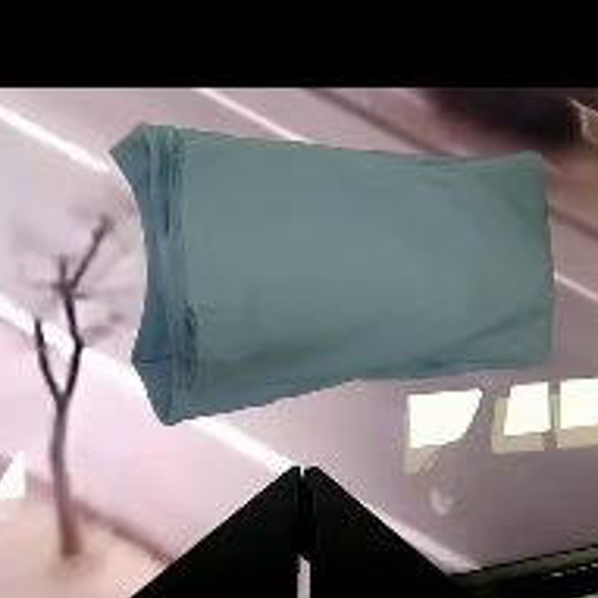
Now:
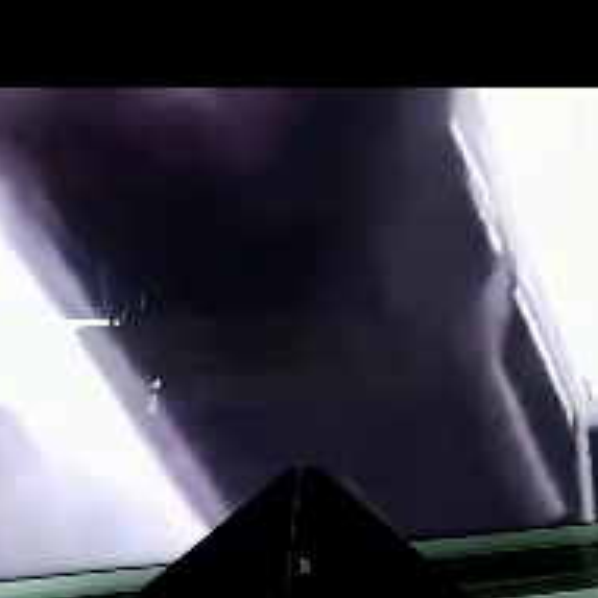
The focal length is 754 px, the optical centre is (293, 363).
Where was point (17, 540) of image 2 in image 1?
out of view
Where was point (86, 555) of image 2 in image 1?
out of view
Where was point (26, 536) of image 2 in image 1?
out of view
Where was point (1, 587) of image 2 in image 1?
out of view
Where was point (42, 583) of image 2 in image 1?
out of view
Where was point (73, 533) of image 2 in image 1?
out of view
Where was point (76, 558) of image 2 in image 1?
out of view
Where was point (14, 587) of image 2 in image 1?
out of view
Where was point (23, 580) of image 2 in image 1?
out of view
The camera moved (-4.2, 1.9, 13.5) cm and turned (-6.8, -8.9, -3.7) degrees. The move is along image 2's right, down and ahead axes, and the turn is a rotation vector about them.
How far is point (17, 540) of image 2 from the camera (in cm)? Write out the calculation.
Match in image 1: out of view, so can't triangulate
Depth ≈ 38.4 cm
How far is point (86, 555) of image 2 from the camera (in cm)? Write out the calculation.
Match in image 1: out of view, so can't triangulate
Depth ≈ 40.2 cm
